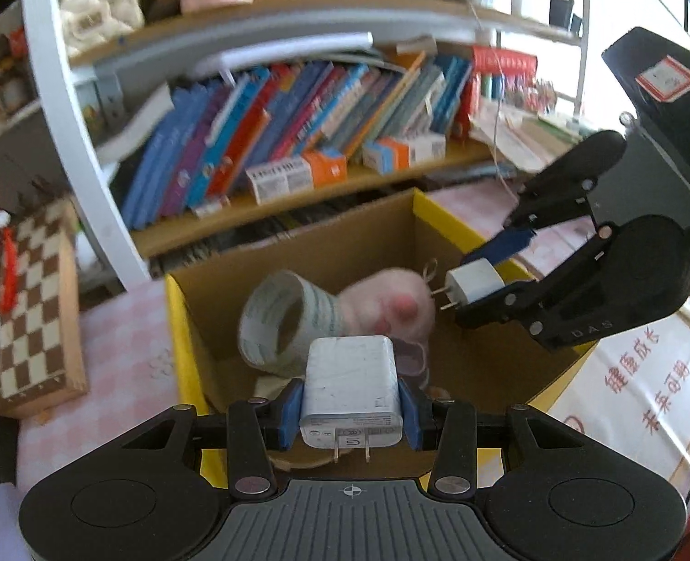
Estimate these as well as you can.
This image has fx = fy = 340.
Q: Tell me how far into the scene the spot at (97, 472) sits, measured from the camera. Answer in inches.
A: ~2.0 inches
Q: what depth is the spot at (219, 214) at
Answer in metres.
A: ~0.474 metres
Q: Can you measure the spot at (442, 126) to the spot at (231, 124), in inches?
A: ~15.3 inches
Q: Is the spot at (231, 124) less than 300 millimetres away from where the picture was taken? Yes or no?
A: no
